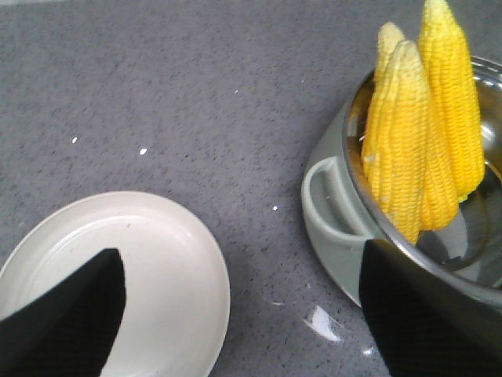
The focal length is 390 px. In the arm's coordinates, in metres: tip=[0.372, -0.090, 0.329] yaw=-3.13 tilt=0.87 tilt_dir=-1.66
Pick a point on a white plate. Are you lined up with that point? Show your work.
White plate: pixel (175, 321)
Going straight down, the gripper lands at: (200, 339)
Error right in the image ≈ -0.022 m
Error up in the image ≈ 0.015 m
Image right, in the arm's axes = (cos(yaw), sin(yaw)) = (cos(-3.13), sin(-3.13)) = (-1.000, -0.012)
Image up, in the arm's axes = (-sin(yaw), cos(yaw)) = (0.012, -1.000)
Move = error right × image right + error up × image up = -0.022 × (-1.000, -0.012) + 0.015 × (0.012, -1.000) = (0.022, -0.015) m
Goal = tip + move = (0.372, -0.090) + (0.022, -0.015) = (0.394, -0.105) m
Distance to move = √(0.022² + (-0.015)²) = 0.027 m
Lined up (within 0.02 m)? 0.027 ≥ 0.02, so no
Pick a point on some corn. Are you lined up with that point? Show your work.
Corn: pixel (394, 152)
Going straight down, the gripper lands at: (200, 339)
Error right in the image ≈ 0.132 m
Error up in the image ≈ 0.119 m
Image right, in the arm's axes = (cos(yaw), sin(yaw)) = (cos(-3.13), sin(-3.13)) = (-1.000, -0.012)
Image up, in the arm's axes = (-sin(yaw), cos(yaw)) = (0.012, -1.000)
Move = error right × image right + error up × image up = 0.132 × (-1.000, -0.012) + 0.119 × (0.012, -1.000) = (-0.131, -0.121) m
Goal = tip + move = (0.372, -0.090) + (-0.131, -0.121) = (0.241, -0.211) m
Distance to move = √((-0.131)² + (-0.121)²) = 0.178 m
Lined up (within 0.02 m)? 0.178 ≥ 0.02, so no
